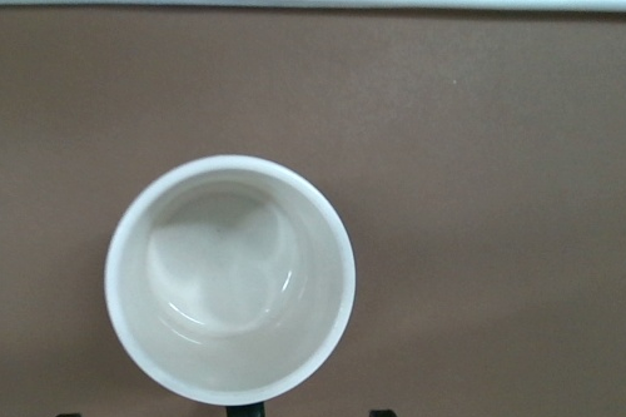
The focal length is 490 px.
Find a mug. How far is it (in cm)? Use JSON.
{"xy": [230, 264], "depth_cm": 25.8}
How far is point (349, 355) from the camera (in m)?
0.273
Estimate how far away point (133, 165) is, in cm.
25.4
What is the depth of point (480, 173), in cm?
27.7
